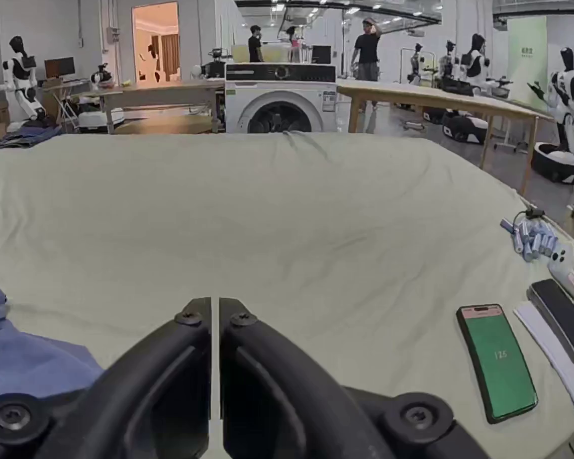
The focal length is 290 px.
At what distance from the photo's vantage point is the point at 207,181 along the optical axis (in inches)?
24.69

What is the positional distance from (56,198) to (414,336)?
0.692 metres

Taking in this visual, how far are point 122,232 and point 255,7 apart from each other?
8.235m

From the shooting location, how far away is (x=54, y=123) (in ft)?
8.939

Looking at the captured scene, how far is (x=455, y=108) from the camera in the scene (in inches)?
55.44

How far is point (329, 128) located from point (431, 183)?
890mm

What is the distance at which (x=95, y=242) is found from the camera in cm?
38.8

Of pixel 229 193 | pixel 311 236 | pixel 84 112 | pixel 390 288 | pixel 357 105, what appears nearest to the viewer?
pixel 390 288

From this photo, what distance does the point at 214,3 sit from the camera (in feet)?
15.045

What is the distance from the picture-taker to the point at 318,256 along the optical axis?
1.406ft

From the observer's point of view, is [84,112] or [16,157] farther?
[84,112]

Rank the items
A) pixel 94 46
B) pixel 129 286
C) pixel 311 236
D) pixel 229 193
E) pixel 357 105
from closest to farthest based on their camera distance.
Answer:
pixel 129 286 → pixel 311 236 → pixel 229 193 → pixel 357 105 → pixel 94 46

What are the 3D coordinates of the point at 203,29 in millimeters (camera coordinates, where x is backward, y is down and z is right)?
(-4858, -4227, -1592)

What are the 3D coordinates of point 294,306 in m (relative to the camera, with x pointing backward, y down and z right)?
(-0.342, 0.093, 0.011)

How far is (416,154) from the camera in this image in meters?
0.924

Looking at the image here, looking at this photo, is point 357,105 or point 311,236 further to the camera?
point 357,105

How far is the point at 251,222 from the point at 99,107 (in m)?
3.992

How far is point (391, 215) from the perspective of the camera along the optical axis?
54.8 cm

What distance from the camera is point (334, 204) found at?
570mm

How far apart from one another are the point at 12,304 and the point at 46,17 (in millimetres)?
6353

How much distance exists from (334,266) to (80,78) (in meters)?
6.638

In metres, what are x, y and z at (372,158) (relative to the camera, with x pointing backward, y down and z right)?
(-0.838, -0.203, 0.266)
